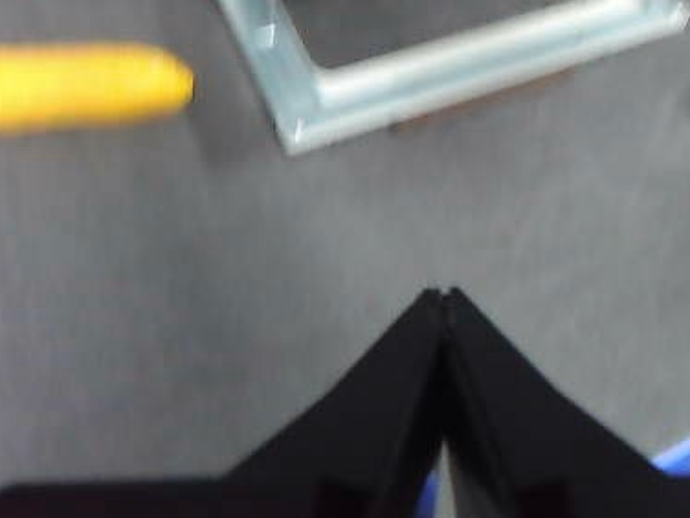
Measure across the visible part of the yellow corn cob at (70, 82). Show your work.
True size ≈ 4.9 cm
Edge pixels: (70, 45), (72, 126)
Size in the image = √((72 − 70)² + (126 − 45)²) = 81 px
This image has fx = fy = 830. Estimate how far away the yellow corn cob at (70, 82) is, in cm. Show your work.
Depth = focal length × true size / size in the image = 830 × 4.9 / 81 = 50.2 cm
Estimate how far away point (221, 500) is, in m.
0.06
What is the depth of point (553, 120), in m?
0.57
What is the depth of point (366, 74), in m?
0.51
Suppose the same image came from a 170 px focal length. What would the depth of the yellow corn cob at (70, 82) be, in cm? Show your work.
Depth = focal length × true size / size in the image = 170 × 4.9 / 81 = 10.3 cm
